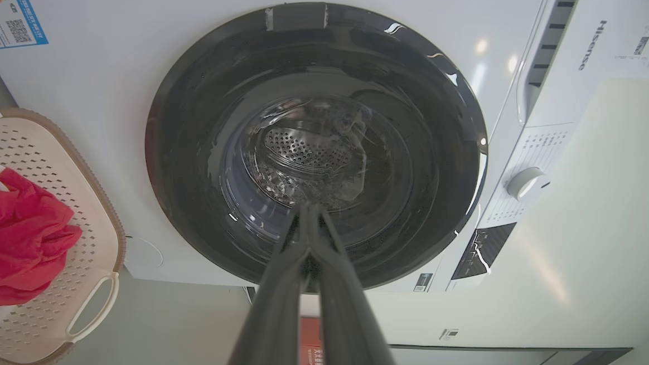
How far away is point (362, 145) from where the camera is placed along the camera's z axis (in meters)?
0.42

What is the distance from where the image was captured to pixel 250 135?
1.295 feet

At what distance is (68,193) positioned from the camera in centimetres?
38.1

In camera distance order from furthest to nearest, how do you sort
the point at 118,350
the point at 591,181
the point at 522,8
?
1. the point at 118,350
2. the point at 591,181
3. the point at 522,8

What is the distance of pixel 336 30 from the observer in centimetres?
27.1

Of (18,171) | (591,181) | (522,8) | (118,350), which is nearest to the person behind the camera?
(522,8)

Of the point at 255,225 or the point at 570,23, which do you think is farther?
the point at 255,225

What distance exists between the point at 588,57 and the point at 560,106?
0.208 ft

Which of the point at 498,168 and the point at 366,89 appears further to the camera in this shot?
the point at 498,168

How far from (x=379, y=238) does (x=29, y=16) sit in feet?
1.90

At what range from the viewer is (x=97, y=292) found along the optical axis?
1.373 feet

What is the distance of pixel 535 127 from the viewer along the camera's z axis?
373mm

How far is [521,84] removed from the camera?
1.094 feet

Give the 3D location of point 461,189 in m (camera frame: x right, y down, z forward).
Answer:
(0.190, 0.009, 0.387)

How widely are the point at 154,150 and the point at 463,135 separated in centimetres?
40.6

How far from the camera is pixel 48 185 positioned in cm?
36.9

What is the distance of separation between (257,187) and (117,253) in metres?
0.26

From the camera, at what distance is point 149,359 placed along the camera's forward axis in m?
0.74

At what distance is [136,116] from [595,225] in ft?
2.75

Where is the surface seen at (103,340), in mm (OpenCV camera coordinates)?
(-498, 359, 578)

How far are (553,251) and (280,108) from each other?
2.106 ft

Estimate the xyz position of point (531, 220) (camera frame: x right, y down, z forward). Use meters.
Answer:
(0.392, 0.072, 0.527)

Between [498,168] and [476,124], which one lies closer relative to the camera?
[476,124]
